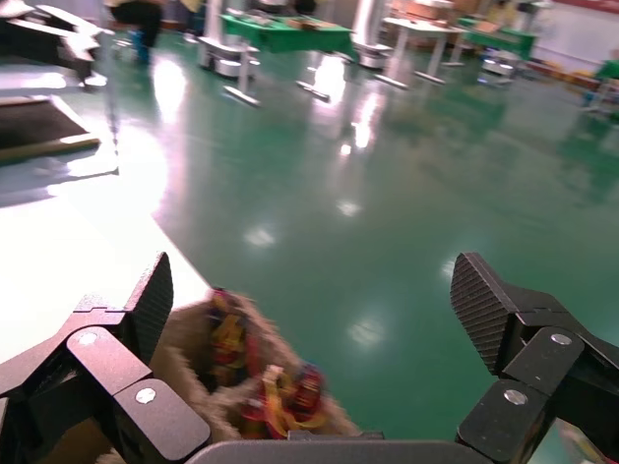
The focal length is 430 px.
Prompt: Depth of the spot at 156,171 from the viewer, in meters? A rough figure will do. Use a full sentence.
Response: The z-distance from the camera to the spot at 156,171 is 2.65 meters.

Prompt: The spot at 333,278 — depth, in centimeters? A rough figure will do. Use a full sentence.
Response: From where the picture was taken, the spot at 333,278 is about 205 centimeters away.

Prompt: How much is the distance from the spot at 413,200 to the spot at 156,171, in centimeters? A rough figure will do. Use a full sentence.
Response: Taking depth into account, the spot at 413,200 and the spot at 156,171 are 166 centimeters apart.

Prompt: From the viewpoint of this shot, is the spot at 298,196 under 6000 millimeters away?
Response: Yes.

